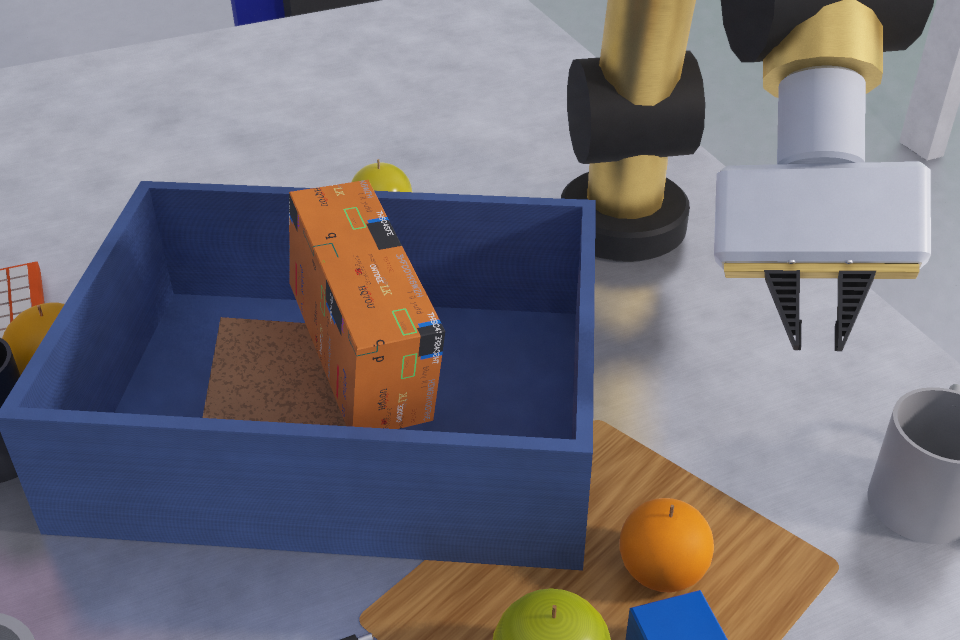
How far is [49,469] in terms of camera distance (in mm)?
763

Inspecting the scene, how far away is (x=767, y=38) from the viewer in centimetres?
69.6

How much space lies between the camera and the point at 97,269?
864 mm

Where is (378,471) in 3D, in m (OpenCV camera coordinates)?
(-0.068, 0.102, 0.735)

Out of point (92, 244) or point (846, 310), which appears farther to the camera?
point (92, 244)

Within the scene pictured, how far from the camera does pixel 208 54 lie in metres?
1.437

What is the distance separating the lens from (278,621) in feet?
2.462

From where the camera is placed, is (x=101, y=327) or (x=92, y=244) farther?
(x=92, y=244)

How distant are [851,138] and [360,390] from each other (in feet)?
1.155

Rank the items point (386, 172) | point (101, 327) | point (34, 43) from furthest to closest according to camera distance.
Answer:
point (34, 43) → point (386, 172) → point (101, 327)

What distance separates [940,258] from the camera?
249.1 cm

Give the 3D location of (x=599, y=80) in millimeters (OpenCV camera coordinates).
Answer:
(107, -215, 984)

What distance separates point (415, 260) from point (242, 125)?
1.369 feet

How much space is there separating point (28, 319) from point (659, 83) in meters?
0.571

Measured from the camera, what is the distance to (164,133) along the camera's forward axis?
127.5 centimetres

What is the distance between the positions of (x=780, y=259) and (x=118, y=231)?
0.536 m

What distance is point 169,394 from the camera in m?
0.923
